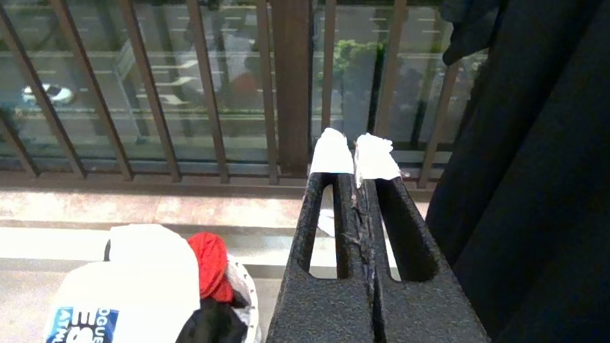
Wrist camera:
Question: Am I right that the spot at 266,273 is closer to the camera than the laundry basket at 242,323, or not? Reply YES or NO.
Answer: NO

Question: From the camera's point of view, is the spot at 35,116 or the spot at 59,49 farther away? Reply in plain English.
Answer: The spot at 35,116 is further.

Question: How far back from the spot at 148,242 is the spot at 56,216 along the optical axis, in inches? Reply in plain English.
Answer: The spot at 56,216 sits 7.7 in further back.

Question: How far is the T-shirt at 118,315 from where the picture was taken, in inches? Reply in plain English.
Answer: 33.3 in or so.

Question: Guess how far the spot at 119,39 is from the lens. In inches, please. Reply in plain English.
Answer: 34.7 in, roughly.

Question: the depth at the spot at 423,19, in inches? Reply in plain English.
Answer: The depth is 32.1 in.

